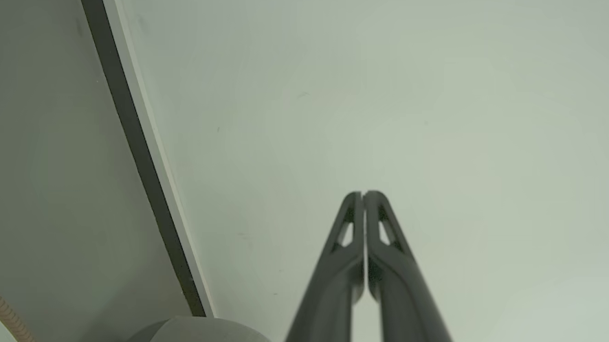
How much extra depth does the surface at x=308, y=216 have over the surface at x=588, y=103?
1. 23.8 centimeters 2. 49.4 centimeters
1
checking depth order, the surface at x=585, y=45 or the surface at x=123, y=286 nearer the camera?
1. the surface at x=585, y=45 2. the surface at x=123, y=286
1
What distance is the surface at x=468, y=174 from the camera at?
1. 21.7 centimeters 2. 31.3 centimeters 3. 65.3 centimeters 4. 45.2 centimeters
3
Does the camera see the surface at x=341, y=179 at a greater distance than the surface at x=273, y=30?
1. Yes 2. No
1
